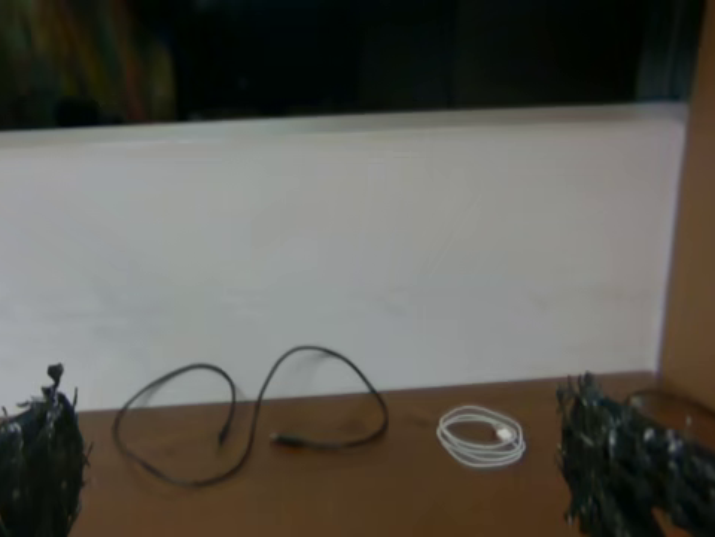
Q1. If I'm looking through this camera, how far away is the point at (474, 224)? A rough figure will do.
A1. about 66 cm

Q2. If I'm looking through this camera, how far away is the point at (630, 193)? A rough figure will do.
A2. about 69 cm

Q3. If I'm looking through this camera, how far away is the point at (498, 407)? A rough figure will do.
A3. about 65 cm

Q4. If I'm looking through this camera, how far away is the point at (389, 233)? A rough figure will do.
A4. about 64 cm

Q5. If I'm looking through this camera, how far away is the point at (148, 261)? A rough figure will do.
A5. about 60 cm

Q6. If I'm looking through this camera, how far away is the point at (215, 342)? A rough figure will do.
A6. about 64 cm

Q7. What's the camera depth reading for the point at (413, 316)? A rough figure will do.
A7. about 68 cm

